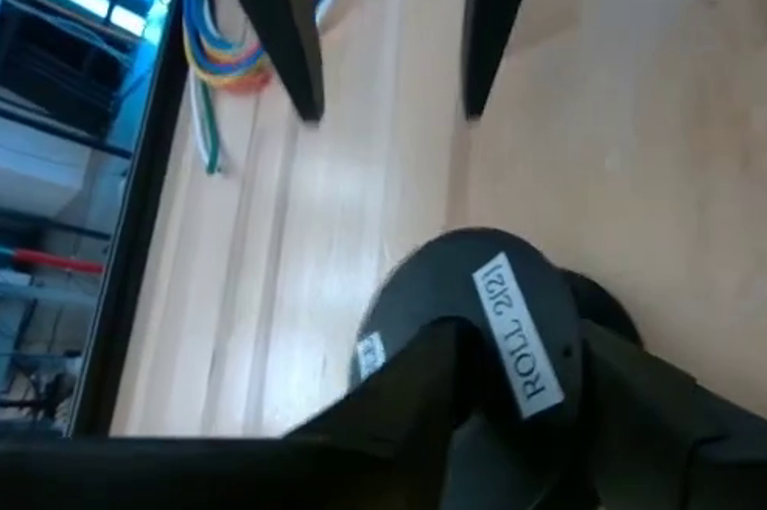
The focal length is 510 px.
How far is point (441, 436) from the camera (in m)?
0.083
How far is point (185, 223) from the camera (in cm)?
34.4
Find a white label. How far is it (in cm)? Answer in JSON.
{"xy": [529, 372], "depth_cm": 9.6}
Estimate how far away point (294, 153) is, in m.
0.262
